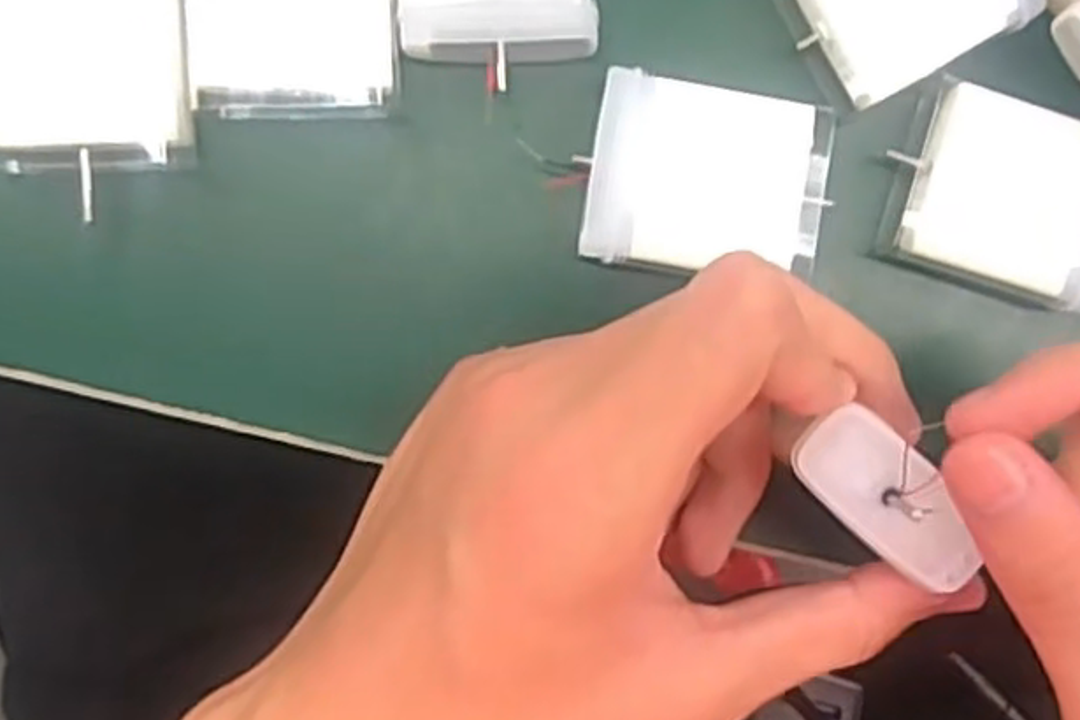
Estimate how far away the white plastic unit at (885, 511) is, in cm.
21.3
